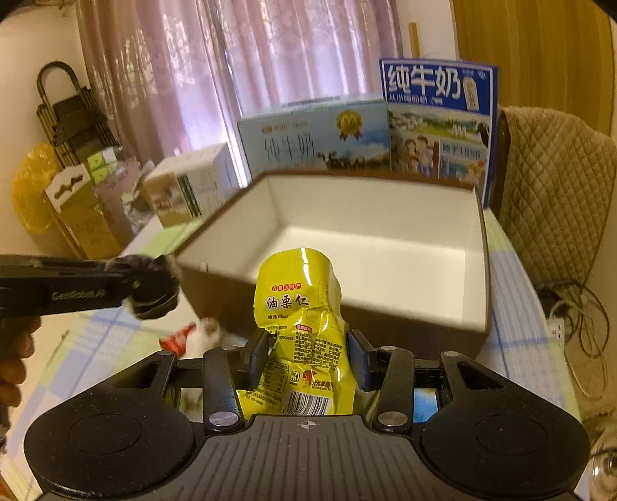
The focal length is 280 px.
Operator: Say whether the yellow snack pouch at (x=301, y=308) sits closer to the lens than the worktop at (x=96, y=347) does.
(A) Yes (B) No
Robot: A
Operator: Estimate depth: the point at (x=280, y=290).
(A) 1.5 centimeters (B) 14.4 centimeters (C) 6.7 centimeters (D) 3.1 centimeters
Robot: B
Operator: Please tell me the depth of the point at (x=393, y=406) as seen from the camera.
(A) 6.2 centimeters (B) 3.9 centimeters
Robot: A
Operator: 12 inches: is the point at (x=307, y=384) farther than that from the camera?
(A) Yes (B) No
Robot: B
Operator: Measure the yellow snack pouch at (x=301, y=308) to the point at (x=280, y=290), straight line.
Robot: 1.6 centimeters
